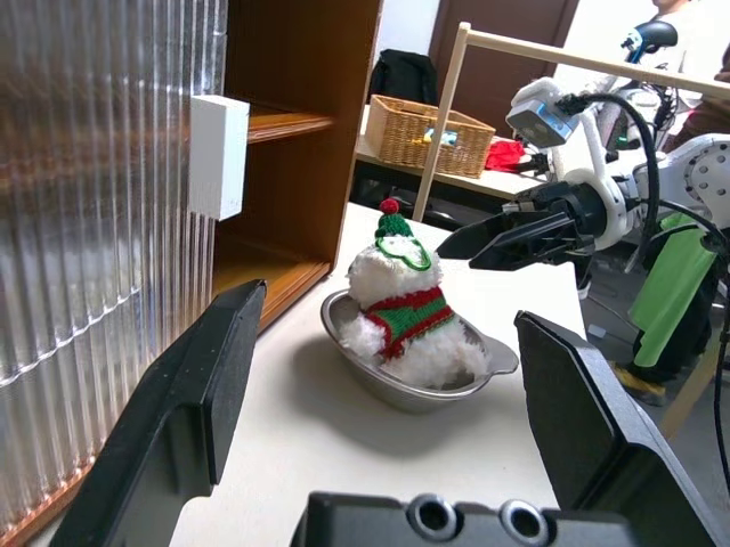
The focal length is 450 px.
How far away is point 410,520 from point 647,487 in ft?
0.126

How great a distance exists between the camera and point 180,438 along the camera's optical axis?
69mm

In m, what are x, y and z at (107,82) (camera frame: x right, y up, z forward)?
(-0.087, 0.066, 0.151)

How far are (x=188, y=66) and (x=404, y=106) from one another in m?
1.109

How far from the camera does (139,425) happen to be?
64mm

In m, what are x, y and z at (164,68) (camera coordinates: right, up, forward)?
(-0.078, 0.080, 0.172)

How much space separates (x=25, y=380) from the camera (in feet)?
0.526

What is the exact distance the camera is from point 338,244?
466 millimetres

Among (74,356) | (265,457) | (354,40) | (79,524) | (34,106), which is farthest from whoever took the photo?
(354,40)

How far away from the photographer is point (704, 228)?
33.8cm

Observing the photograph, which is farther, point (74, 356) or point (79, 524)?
point (74, 356)

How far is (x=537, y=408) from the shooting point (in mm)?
98

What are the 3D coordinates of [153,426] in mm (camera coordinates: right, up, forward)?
(-30, -22, 64)

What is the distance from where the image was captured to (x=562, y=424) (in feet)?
0.281

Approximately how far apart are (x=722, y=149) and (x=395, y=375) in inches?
11.32

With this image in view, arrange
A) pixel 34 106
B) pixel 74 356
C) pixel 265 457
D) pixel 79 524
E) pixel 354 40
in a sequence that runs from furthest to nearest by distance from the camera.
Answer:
pixel 354 40
pixel 265 457
pixel 74 356
pixel 34 106
pixel 79 524

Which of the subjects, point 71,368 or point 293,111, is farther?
point 293,111

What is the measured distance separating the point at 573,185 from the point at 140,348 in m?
0.308

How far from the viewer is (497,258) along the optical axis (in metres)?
0.333

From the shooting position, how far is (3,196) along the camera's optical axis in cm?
13.1

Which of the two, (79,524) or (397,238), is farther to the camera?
(397,238)

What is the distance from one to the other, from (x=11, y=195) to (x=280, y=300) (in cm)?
26.4

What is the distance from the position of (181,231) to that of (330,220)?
0.802 feet
